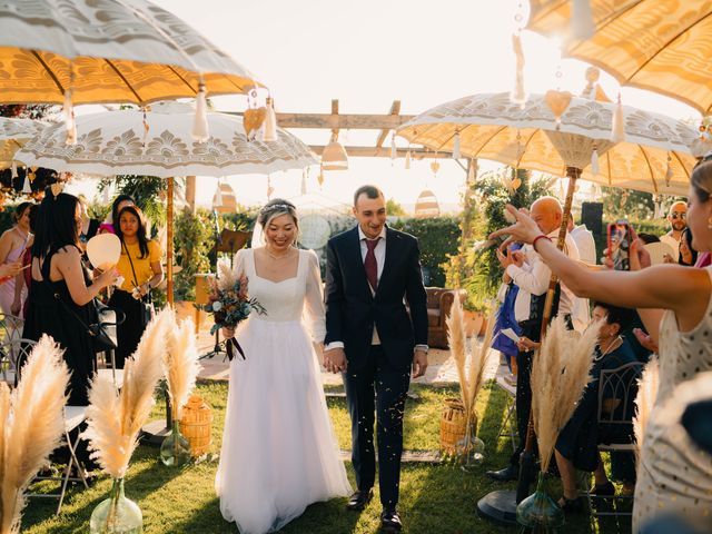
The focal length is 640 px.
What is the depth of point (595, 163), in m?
4.062
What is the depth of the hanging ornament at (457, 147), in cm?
482.2
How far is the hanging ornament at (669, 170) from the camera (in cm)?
557.0
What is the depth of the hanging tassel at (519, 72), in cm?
245.1
